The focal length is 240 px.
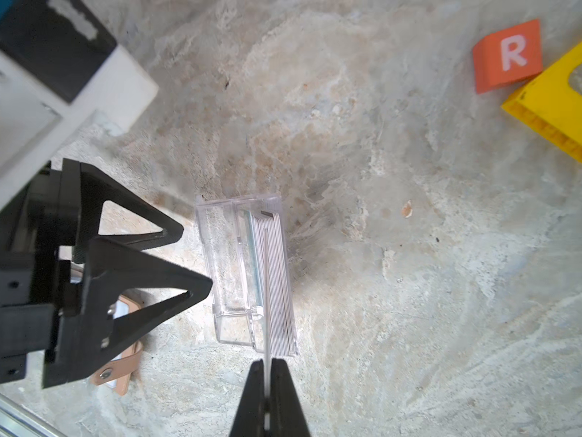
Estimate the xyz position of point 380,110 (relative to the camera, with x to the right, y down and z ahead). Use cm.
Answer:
(6.8, -7.7, 20.3)

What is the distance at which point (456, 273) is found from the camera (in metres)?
0.21

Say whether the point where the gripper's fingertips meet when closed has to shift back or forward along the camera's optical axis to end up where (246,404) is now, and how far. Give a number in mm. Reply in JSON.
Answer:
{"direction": "back", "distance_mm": 25}

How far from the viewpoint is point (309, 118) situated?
0.21 metres

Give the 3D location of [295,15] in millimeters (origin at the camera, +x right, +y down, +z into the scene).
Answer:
(2, -146, 202)

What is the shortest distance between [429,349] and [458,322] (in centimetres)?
3.1

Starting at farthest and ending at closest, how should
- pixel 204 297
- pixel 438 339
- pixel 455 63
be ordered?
pixel 438 339 > pixel 455 63 > pixel 204 297

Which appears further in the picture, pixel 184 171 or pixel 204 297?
pixel 184 171

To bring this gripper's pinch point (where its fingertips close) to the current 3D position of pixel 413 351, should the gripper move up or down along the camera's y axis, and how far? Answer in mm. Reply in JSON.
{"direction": "down", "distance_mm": 53}

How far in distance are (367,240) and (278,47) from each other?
164mm

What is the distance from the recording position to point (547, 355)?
0.683 ft

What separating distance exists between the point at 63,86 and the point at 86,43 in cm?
1.9

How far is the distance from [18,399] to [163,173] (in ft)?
1.18

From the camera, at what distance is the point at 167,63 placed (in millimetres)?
215

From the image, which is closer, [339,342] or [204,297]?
[204,297]

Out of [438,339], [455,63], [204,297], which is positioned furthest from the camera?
[438,339]

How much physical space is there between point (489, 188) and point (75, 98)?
0.857 ft

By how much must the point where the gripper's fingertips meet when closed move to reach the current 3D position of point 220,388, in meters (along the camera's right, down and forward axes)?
(-0.065, 0.111, 0.152)

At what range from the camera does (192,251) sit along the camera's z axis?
0.752 feet

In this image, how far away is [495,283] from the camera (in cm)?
20.7

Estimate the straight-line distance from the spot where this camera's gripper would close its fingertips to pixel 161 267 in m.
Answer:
0.09

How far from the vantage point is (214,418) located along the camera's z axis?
24.7 cm

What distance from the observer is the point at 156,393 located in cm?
25.1

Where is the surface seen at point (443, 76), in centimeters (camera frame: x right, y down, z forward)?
(10.9, -9.5, 19.7)

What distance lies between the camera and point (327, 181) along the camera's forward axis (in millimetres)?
211

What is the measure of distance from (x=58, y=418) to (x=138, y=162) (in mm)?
331
